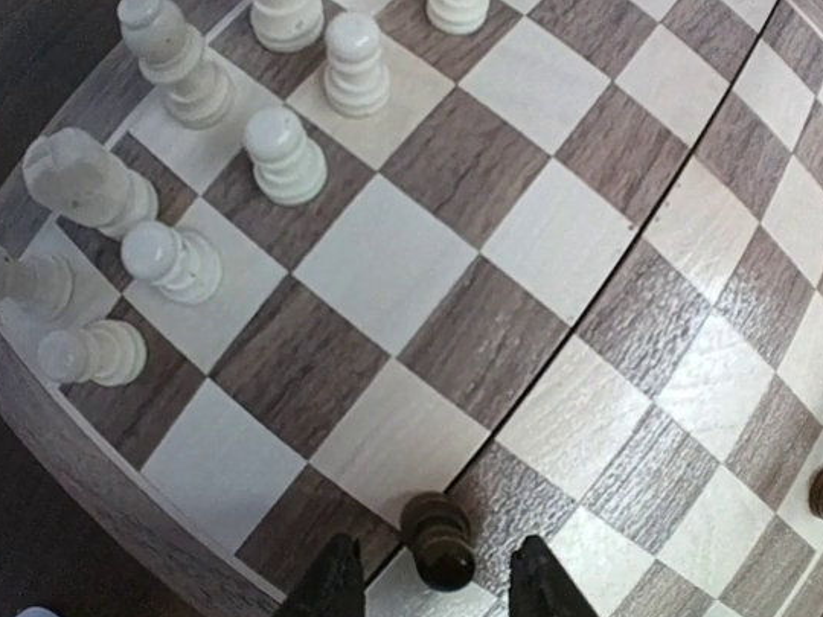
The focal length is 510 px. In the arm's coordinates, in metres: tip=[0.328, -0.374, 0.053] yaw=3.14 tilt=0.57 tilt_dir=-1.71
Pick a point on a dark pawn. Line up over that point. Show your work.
Dark pawn: pixel (436, 529)
Going straight down, the gripper lands at: (437, 559)
Error right in the image ≈ 0.000 m
Error up in the image ≈ 0.008 m
Image right, in the arm's axes = (cos(yaw), sin(yaw)) = (cos(3.14), sin(3.14)) = (-1.000, 0.002)
Image up, in the arm's axes = (-sin(yaw), cos(yaw)) = (-0.002, -1.000)
Move = error right · image right + error up · image up = 0.000 · (-1.000, 0.002) + 0.008 · (-0.002, -1.000) = (0.000, -0.008) m
Goal = tip + move = (0.328, -0.374) + (0.000, -0.008) = (0.328, -0.382) m
Length of the move = √(0.000² + (-0.008)²) = 0.008 m
Already lined up (within 0.02 m)? 0.008 < 0.02, so yes
